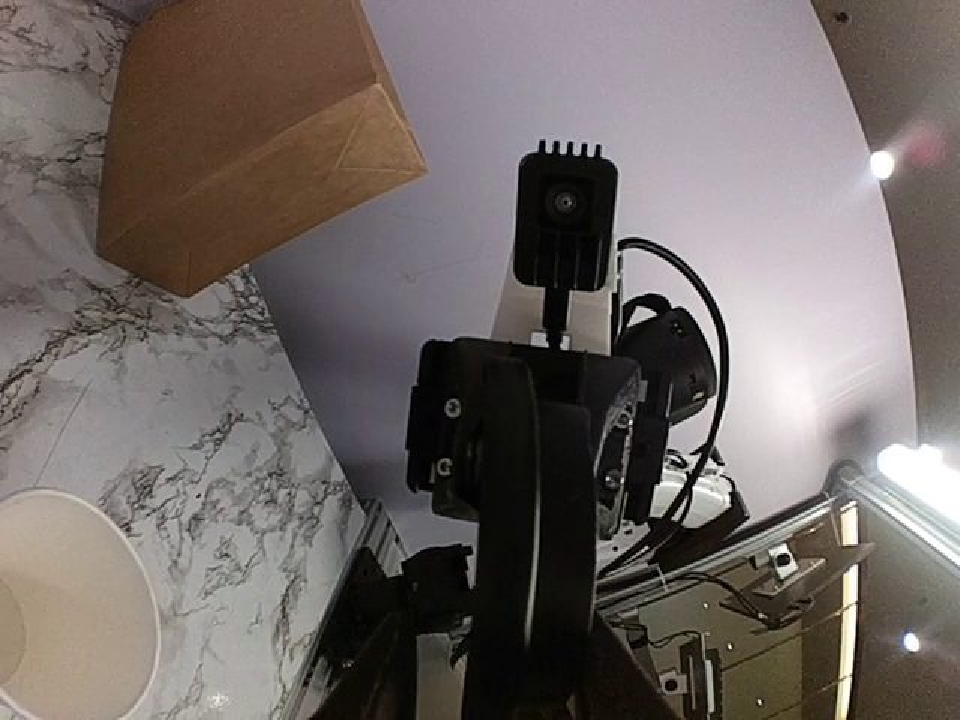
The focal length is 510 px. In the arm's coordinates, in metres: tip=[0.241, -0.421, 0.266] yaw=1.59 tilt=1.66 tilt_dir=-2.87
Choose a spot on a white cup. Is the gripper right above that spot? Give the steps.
White cup: at (78, 606)
Going straight down, the gripper lands: left of the image
Gap right in the image ≈ -0.012 m, after correcting for the viewing angle (in raw pixels, the point is right of the landing spot)
Gap up in the image ≈ 0.049 m
Image right, in the arm's axes = (cos(yaw), sin(yaw)) = (cos(1.59), sin(1.59)) = (-0.019, 1.000)
Image up, in the arm's axes = (-sin(yaw), cos(yaw)) = (-1.000, -0.019)
Move = gap right × image right + gap up × image up = -0.012 × (-0.019, 1.000) + 0.049 × (-1.000, -0.019) = (-0.049, -0.013) m
New position = tip + move = (0.241, -0.421) + (-0.049, -0.013) = (0.192, -0.434) m
Length of the move = √((-0.049)² + (-0.013)²) = 0.051 m
Lined up (within 0.02 m)? 0.051 ≥ 0.02, so no
